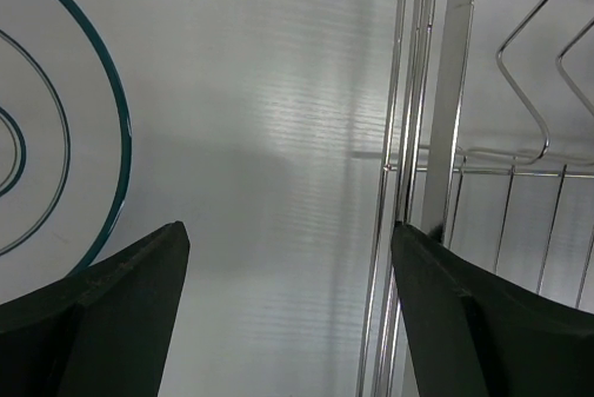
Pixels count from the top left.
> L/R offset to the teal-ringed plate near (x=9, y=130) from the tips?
128 millimeters left.
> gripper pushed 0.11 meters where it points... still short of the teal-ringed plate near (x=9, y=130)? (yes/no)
No.
